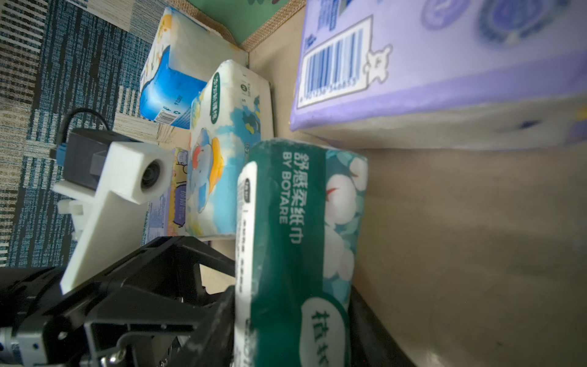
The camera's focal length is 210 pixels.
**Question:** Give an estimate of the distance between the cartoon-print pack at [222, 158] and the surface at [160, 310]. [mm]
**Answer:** ~98mm

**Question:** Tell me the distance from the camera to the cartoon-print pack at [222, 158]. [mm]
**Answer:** Roughly 162mm from the viewpoint.

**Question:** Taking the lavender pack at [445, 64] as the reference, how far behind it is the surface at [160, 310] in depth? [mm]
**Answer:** Approximately 54mm.

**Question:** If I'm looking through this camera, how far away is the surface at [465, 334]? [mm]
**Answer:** Roughly 91mm.

